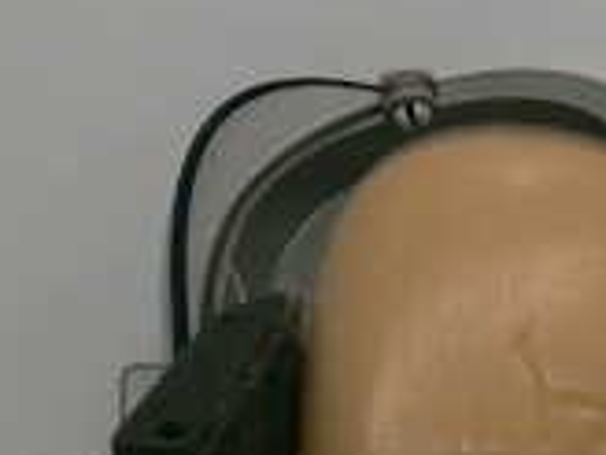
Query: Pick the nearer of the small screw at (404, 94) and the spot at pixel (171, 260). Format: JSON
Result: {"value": "small screw at (404, 94)"}
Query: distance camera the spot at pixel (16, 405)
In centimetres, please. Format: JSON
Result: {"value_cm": 17}
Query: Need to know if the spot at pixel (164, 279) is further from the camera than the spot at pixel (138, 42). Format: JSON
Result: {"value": false}
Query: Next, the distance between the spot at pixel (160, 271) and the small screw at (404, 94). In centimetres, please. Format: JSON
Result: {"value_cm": 8}
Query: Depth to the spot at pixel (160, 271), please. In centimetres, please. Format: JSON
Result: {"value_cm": 18}
